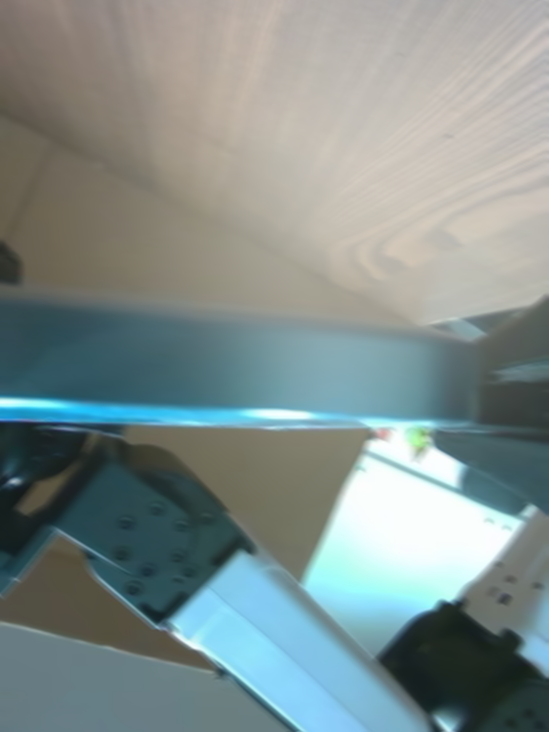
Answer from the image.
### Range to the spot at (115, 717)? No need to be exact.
88 in

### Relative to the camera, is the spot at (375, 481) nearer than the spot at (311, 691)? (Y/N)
N

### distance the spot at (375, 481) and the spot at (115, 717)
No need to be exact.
68 in

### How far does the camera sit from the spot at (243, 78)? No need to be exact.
18 in

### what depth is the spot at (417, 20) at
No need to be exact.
13 in

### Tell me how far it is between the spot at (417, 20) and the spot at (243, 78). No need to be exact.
7 in

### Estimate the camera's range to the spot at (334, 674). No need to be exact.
10 in

